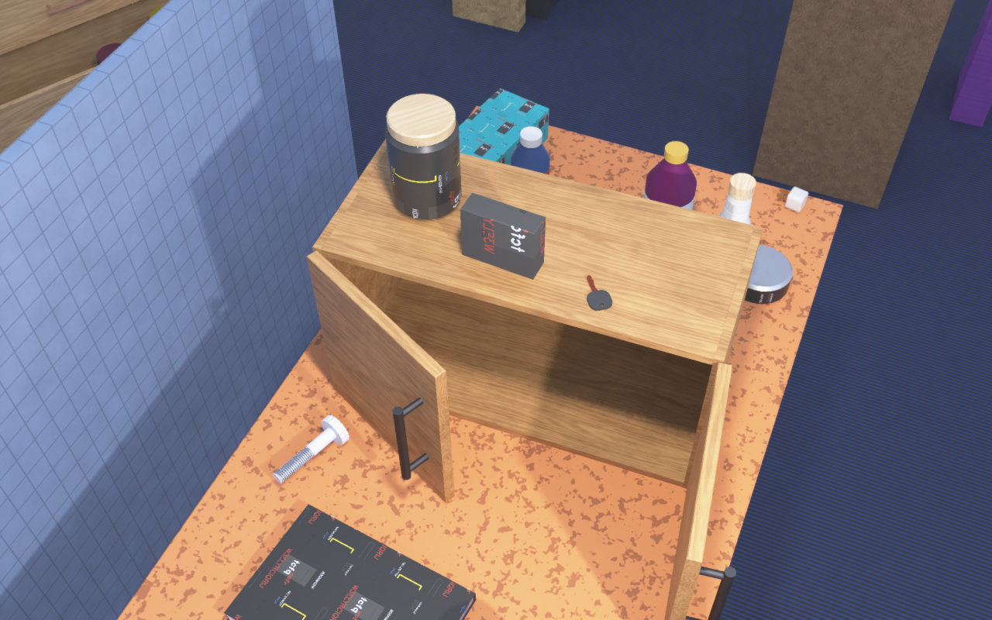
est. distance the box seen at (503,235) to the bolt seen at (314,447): 362 mm
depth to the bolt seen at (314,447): 1254 mm
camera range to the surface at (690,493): 1094 mm
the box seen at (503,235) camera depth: 1099 mm
